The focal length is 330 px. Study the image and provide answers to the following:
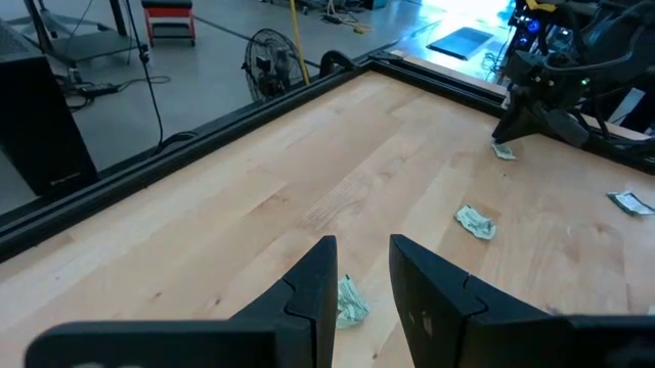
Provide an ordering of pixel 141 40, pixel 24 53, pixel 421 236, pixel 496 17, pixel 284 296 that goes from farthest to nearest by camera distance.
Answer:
pixel 496 17 → pixel 141 40 → pixel 24 53 → pixel 421 236 → pixel 284 296

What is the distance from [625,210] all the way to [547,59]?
0.238 m

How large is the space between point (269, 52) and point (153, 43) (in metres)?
1.788

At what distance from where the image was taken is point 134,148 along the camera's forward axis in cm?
180.7

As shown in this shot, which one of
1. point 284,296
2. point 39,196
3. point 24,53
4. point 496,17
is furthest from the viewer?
point 496,17

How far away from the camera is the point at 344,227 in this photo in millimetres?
365

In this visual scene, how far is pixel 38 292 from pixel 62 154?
59.74 inches

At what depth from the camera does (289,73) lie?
1776mm

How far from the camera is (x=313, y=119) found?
53.7 centimetres

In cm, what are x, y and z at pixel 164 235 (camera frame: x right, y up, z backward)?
(-16.3, -4.7, -32.4)

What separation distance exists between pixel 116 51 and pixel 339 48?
78.64 inches

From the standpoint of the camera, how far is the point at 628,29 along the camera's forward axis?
371 millimetres

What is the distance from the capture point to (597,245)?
1.301ft

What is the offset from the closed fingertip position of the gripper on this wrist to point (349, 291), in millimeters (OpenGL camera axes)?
(7, -76, -191)

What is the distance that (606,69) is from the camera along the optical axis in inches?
15.60

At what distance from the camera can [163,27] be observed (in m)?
2.936

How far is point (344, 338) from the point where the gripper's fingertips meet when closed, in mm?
192

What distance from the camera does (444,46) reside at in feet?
12.390

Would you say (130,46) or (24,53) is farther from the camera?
(130,46)

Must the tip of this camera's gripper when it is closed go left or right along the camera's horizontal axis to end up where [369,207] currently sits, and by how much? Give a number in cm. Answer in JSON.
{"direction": "right", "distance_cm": 3.7}

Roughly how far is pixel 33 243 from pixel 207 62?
2.784 metres

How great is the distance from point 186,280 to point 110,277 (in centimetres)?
6.4

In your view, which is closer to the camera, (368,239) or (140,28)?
(368,239)

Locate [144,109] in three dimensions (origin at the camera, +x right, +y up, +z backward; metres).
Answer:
(-1.188, 0.498, -2.108)

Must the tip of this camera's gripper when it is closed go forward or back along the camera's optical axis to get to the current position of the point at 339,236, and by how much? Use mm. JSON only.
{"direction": "forward", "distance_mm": 244}

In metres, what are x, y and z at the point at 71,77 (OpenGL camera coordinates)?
(-1.698, 0.724, -2.147)

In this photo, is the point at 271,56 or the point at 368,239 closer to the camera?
the point at 368,239
